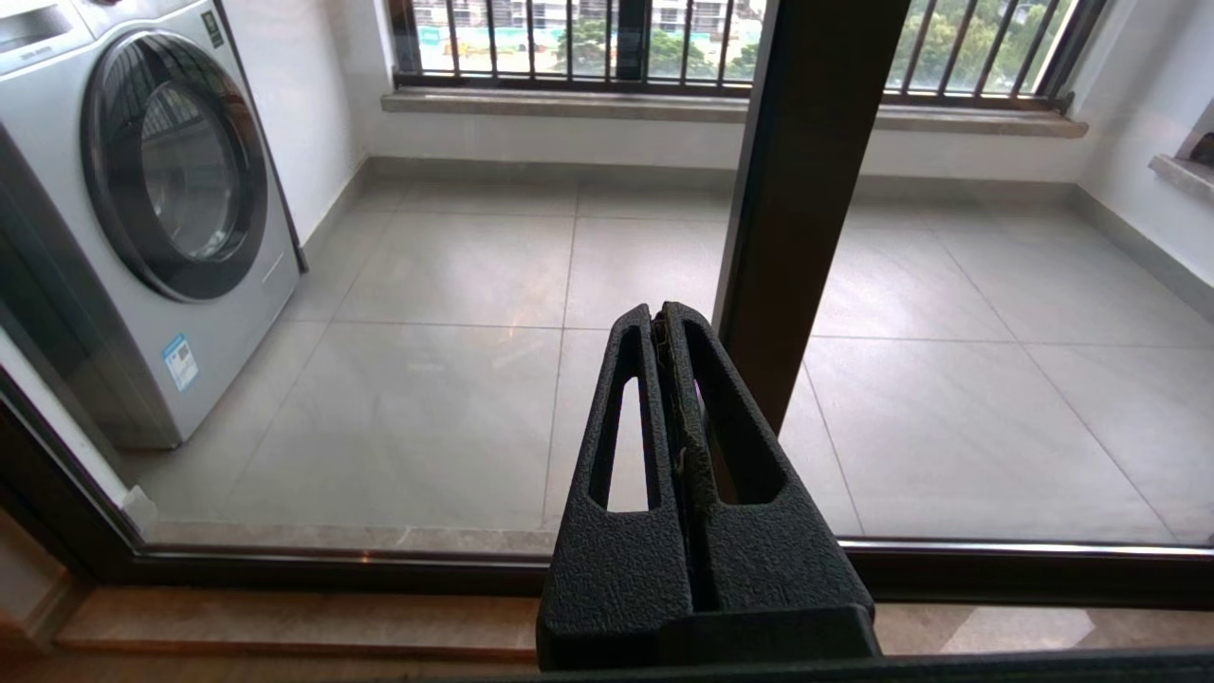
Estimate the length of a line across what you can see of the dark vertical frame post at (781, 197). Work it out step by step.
Actual size ≈ 10.3 cm
Edge pixels: (736, 184), (844, 216)
Apparent size = √((844 − 736)² + (216 − 184)²) = 113 px
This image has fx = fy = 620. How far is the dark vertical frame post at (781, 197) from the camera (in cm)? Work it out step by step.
Distance = focal length × actual size ÷ apparent size = 620 × 10.3 ÷ 113 = 56.5 cm
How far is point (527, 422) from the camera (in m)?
1.360
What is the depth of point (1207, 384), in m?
1.503
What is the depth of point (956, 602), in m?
1.106
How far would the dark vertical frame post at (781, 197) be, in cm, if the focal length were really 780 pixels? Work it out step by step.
Distance = focal length × actual size ÷ apparent size = 780 × 10.3 ÷ 113 = 71.1 cm
